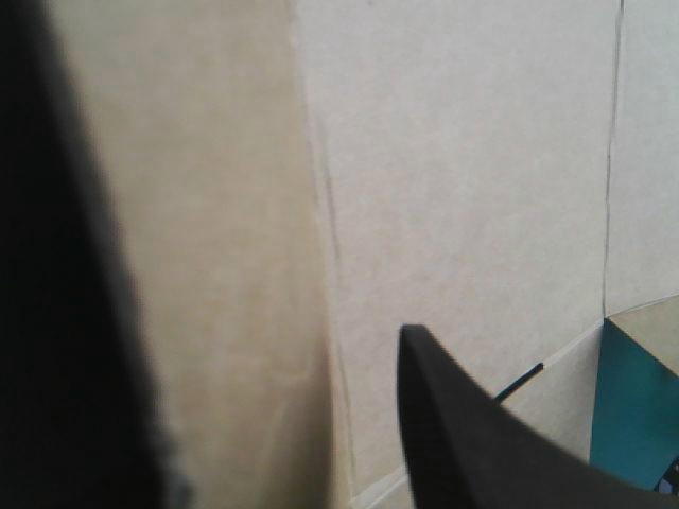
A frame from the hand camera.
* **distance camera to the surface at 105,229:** 10.1 centimeters
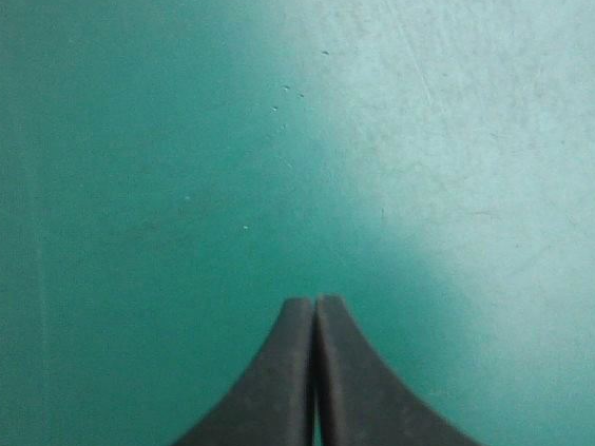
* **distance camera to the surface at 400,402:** 7.6 centimeters
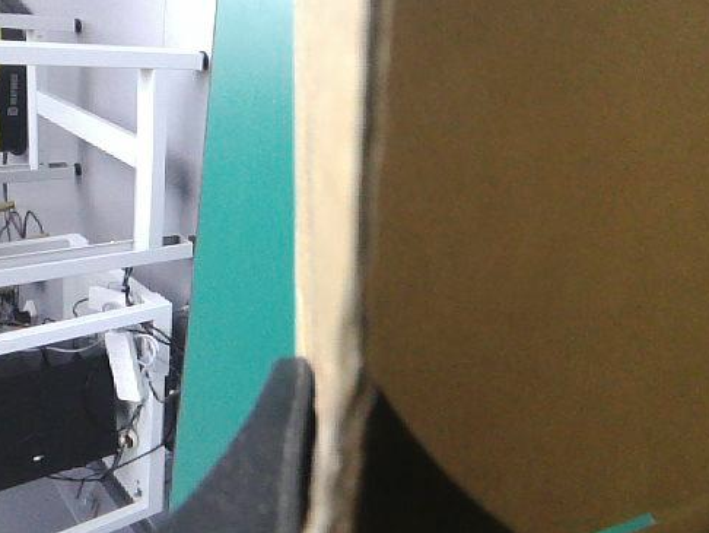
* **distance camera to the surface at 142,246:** 218.3 centimeters
